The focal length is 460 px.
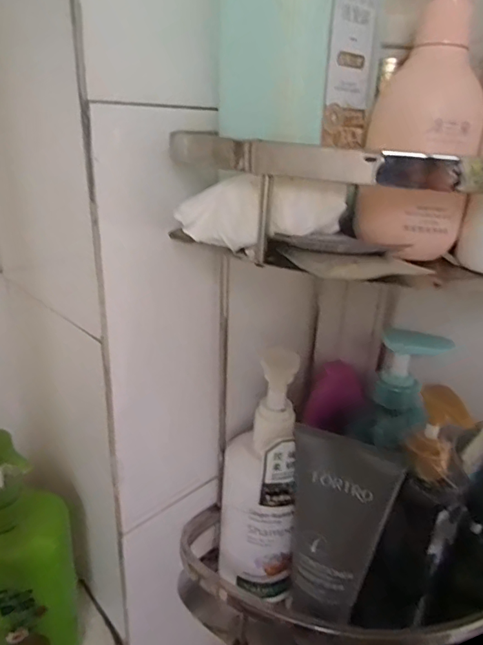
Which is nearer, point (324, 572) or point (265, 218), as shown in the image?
point (265, 218)

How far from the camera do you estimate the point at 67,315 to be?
0.37 meters

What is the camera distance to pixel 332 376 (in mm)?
438

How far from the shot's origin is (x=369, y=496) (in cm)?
30.5

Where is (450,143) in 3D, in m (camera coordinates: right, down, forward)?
(0.101, -0.086, 0.224)

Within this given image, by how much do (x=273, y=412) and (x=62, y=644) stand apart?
26.0 cm

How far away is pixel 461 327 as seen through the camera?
15.33 inches

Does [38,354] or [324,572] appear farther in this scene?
[38,354]

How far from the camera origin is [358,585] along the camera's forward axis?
1.077 ft

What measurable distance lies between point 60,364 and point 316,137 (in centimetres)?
29.3

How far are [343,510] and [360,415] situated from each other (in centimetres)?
12.0

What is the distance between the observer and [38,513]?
1.155 ft

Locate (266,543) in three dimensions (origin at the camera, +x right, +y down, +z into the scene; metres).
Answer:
(0.020, 0.174, 0.366)

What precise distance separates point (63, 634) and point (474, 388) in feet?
1.30

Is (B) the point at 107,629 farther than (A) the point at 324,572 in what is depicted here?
Yes

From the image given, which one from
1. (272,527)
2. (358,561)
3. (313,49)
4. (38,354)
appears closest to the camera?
(313,49)

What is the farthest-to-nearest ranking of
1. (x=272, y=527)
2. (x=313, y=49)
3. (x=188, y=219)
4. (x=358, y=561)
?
(x=272, y=527) → (x=358, y=561) → (x=188, y=219) → (x=313, y=49)

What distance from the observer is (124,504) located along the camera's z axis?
39.5 cm

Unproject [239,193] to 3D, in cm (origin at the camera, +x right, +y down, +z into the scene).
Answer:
(-0.1, -6.9, 24.9)

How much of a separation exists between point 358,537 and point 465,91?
0.28m

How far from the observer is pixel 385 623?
36.1cm

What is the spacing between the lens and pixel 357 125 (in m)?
0.26
